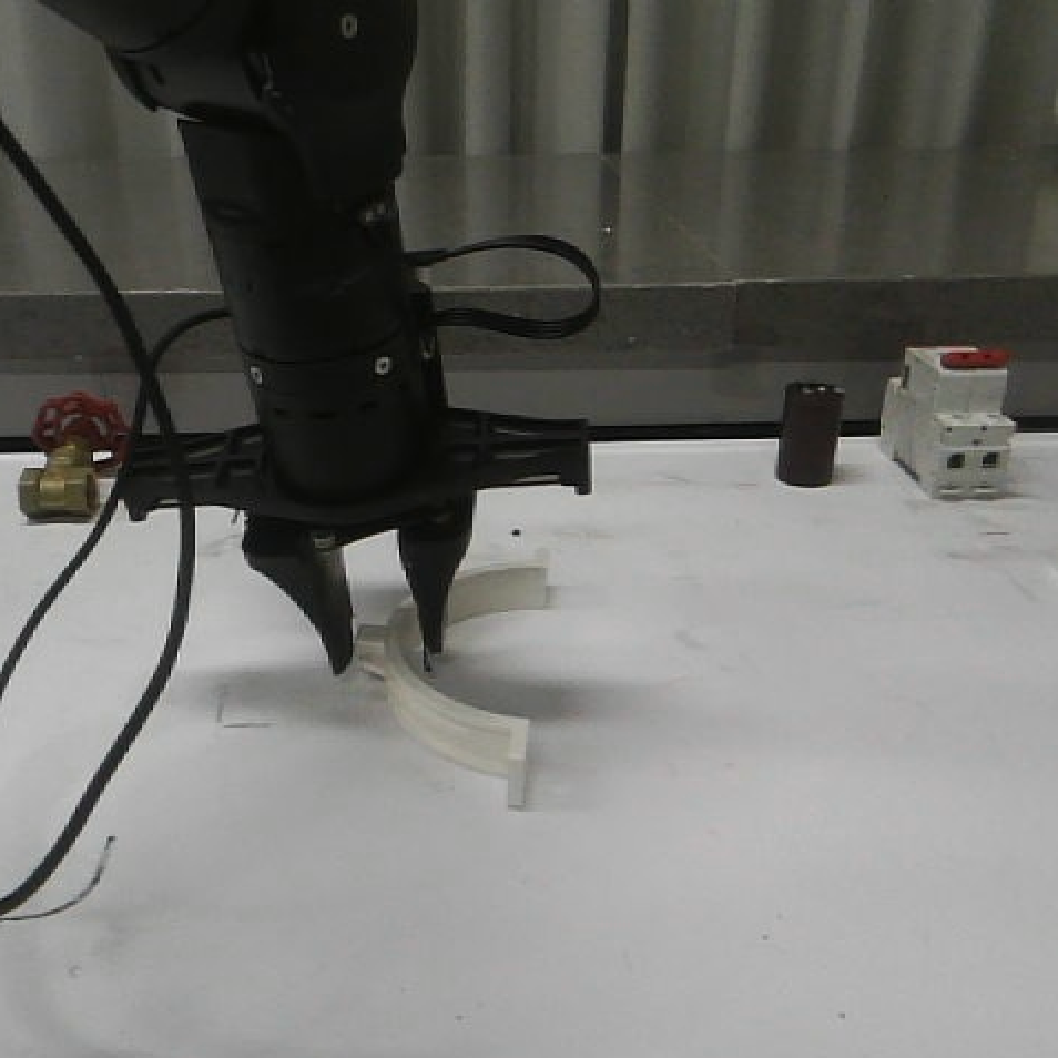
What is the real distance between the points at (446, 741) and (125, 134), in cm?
112.7
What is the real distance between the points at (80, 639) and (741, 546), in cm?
31.0
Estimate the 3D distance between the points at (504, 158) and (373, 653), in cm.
93.9
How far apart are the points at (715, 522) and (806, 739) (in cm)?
18.1
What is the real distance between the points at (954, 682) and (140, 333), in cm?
45.5
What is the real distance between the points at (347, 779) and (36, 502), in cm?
27.2
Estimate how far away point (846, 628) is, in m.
0.463
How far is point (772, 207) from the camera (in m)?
1.318
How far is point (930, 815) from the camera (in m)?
0.354
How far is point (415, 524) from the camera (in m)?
0.365
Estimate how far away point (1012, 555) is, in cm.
52.0
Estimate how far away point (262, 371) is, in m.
0.329
